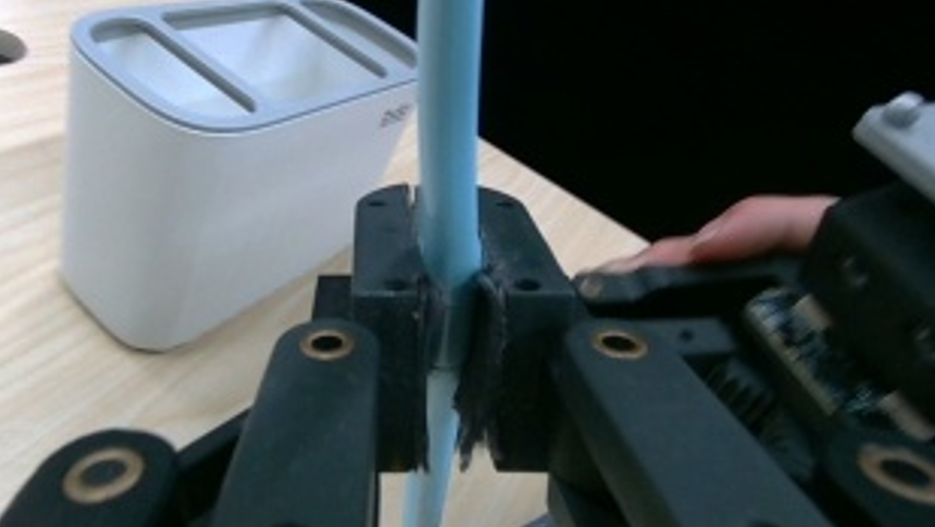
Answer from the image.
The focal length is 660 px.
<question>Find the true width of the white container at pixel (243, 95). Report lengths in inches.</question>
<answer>approximately 5.3 inches</answer>
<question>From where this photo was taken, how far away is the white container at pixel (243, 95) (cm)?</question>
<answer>approximately 22.1 centimetres</answer>
